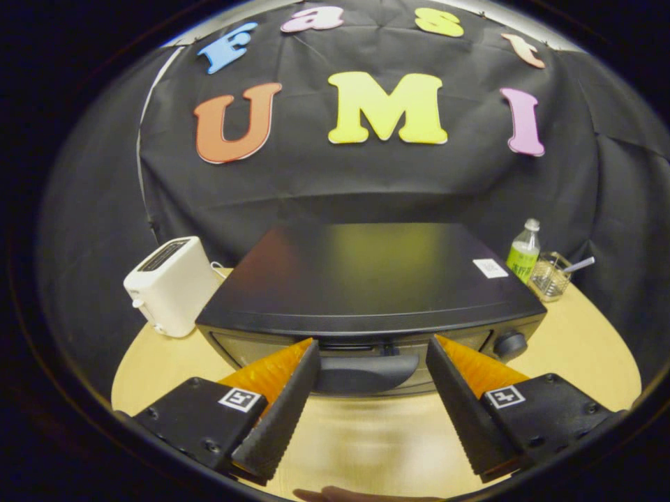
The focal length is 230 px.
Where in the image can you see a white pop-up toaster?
(170, 284)

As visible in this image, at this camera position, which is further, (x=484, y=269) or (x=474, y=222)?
(x=474, y=222)

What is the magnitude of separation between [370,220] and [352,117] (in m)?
0.348

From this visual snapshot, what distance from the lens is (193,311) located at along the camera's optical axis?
16.51 inches

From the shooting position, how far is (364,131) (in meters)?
0.524

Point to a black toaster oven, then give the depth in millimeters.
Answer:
(368, 279), 207 millimeters

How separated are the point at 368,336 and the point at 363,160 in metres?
0.548

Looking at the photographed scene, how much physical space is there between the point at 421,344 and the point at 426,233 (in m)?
0.190

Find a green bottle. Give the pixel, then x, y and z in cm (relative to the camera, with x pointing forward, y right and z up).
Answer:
(525, 252), at (31.1, 35.3, -0.1)

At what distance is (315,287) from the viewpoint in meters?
0.202

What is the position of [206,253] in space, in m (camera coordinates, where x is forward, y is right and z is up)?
(0.726, -0.477, -0.008)

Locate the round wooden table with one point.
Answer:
(590, 349)

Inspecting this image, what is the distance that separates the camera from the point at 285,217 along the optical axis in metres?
0.651

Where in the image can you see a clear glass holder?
(550,275)

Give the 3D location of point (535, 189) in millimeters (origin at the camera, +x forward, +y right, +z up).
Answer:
(512, 676, 257)

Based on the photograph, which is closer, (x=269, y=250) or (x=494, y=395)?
(x=494, y=395)

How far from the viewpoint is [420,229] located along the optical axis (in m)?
0.303

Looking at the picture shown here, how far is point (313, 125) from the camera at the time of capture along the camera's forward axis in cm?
52.5

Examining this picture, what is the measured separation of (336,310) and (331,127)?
0.564 meters

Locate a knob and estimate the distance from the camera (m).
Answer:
[510, 344], 0.136 m

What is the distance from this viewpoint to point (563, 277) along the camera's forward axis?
312 mm

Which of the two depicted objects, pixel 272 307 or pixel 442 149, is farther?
pixel 442 149

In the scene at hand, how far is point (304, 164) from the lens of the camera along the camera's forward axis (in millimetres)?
579
